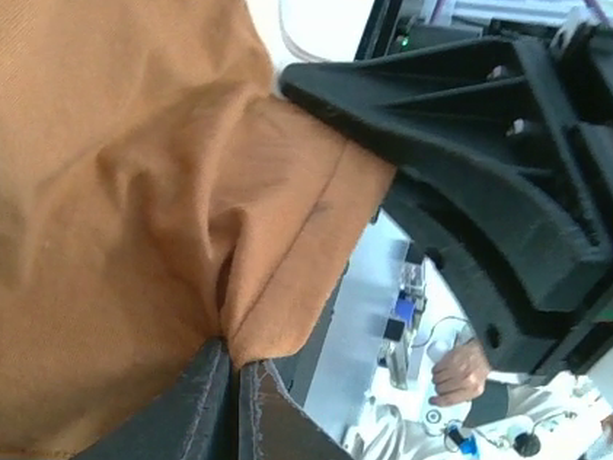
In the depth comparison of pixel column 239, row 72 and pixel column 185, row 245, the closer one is pixel column 185, row 245.
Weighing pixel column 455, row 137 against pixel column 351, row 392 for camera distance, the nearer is pixel column 455, row 137.
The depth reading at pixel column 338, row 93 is 21.3 cm.
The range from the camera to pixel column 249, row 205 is 16.4 cm.
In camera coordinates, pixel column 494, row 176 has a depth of 18.2 cm.
